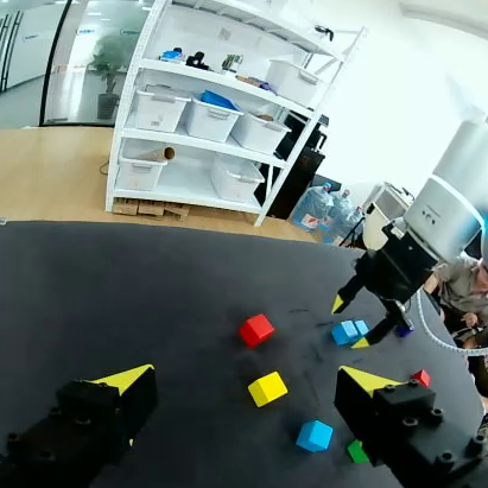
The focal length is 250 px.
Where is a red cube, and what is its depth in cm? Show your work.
Location: (255, 329)
Edge pixels: (242, 339), (268, 322)
Size in the image = √((268 - 242)² + (339 - 322)²) = 31 px
Real size ≈ 4.1 cm
Depth = focal length · real size / size in the image = 250 · 4.1 / 31 = 33.1 cm
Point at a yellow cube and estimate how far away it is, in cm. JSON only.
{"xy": [266, 388], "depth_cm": 26.6}
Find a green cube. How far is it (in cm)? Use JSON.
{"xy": [354, 445], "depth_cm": 26.6}
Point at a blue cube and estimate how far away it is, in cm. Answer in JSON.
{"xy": [314, 438], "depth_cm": 24.0}
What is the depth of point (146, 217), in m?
1.523
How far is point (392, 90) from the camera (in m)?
1.651
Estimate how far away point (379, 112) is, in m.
1.837
